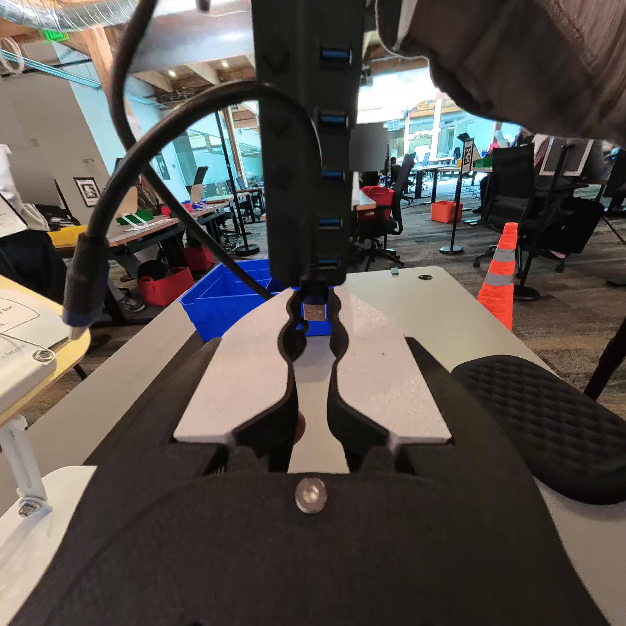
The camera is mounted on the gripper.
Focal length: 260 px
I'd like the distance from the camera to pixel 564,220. 211.0 centimeters.
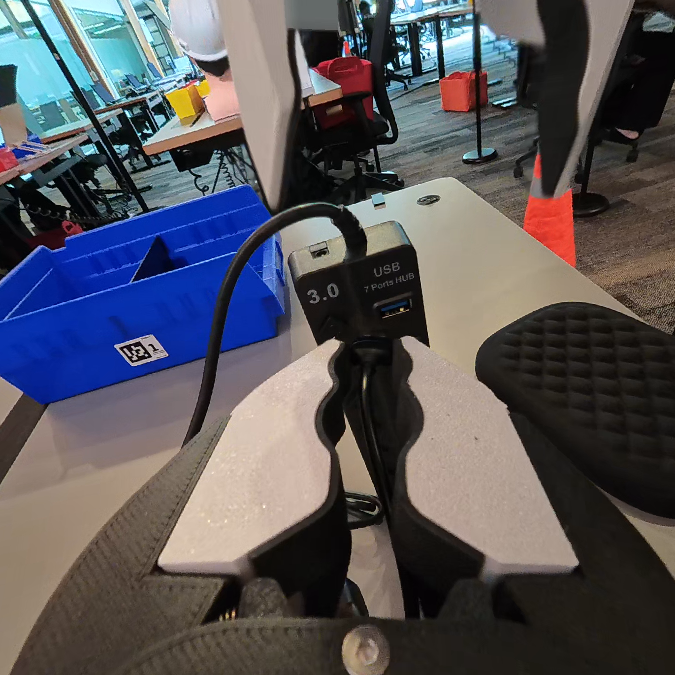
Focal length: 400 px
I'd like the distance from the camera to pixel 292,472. 7.7 centimeters.
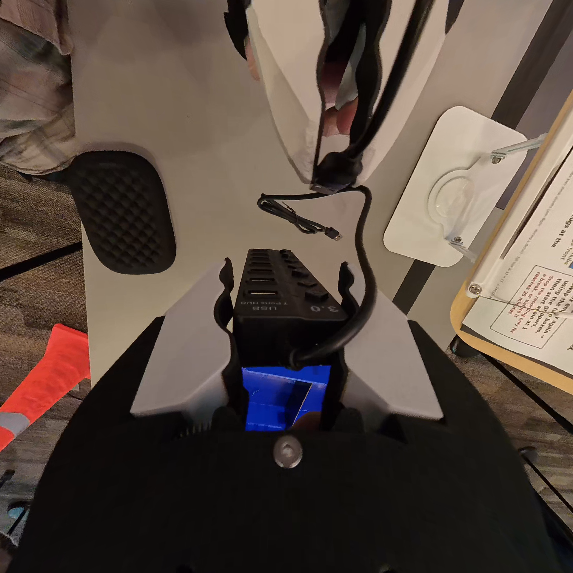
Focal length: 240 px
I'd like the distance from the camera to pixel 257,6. 7.6 centimeters.
